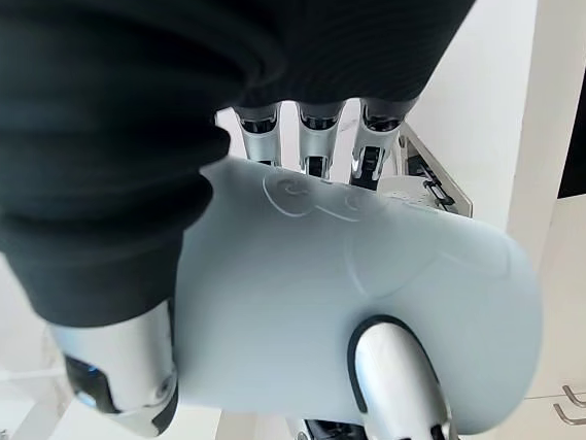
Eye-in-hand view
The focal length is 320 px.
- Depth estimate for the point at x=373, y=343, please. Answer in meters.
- About 0.093 m
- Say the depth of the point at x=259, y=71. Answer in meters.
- About 0.065 m
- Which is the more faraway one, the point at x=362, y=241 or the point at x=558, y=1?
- The point at x=558, y=1
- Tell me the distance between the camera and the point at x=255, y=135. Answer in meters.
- About 0.143 m
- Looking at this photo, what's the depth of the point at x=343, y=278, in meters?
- About 0.099 m
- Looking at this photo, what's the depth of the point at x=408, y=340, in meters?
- About 0.095 m
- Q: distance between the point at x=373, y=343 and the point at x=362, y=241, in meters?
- About 0.031 m
